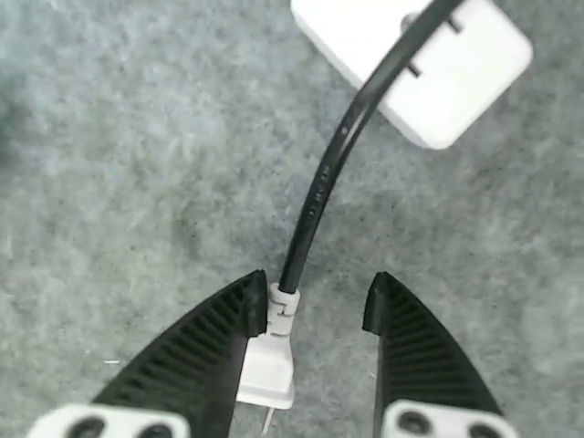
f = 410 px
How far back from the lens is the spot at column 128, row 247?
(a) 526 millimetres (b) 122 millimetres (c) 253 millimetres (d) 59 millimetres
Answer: (b) 122 millimetres
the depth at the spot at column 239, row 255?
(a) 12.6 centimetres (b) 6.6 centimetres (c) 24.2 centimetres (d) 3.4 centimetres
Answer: (a) 12.6 centimetres
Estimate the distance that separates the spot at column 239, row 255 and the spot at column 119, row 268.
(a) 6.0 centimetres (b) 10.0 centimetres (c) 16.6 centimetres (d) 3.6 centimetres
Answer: (d) 3.6 centimetres
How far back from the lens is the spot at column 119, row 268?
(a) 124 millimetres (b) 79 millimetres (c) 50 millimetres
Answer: (a) 124 millimetres
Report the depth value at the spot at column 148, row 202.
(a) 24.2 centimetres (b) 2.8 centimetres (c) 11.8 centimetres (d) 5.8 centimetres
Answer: (c) 11.8 centimetres
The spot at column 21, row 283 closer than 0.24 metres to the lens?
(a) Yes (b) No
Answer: (a) Yes
